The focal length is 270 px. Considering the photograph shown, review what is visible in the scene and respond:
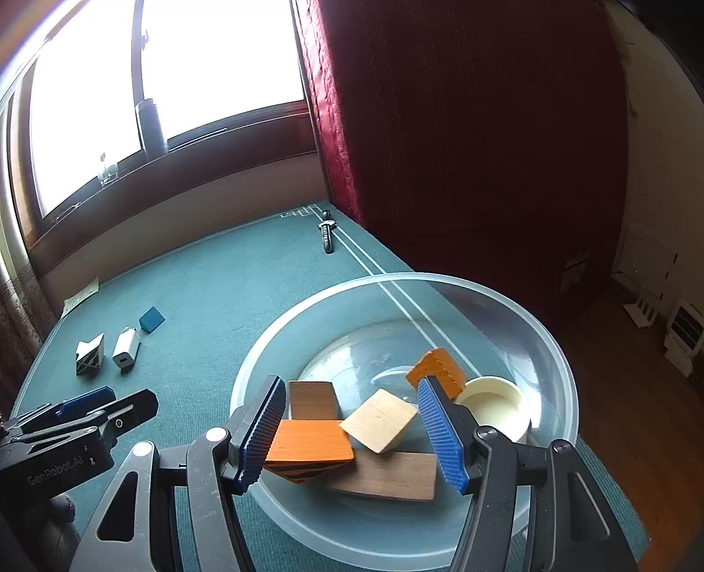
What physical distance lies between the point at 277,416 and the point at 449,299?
192 millimetres

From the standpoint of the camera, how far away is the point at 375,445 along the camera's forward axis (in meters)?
0.136

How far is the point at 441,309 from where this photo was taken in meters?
0.250

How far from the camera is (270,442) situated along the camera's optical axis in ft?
0.296

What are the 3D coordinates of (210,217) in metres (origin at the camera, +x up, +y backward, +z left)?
(0.230, -0.580, 0.359)

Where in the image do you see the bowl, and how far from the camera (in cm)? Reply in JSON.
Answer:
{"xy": [546, 333], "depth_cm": 15.9}

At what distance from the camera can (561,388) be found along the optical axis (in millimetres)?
129

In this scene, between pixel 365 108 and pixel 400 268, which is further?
pixel 365 108

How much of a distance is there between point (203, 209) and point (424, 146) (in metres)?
0.526

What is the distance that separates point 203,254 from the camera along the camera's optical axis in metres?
0.461

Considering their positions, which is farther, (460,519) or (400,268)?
(400,268)

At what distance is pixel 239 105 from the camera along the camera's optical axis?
0.560m

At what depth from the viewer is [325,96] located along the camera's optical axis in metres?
0.388

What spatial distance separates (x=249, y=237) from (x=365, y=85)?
0.356 metres

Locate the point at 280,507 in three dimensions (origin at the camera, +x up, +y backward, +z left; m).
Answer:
(-0.094, -0.101, 0.035)

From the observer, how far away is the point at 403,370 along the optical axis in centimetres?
19.8

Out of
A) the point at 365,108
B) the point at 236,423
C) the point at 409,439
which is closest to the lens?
the point at 236,423

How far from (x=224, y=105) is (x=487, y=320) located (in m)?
0.833
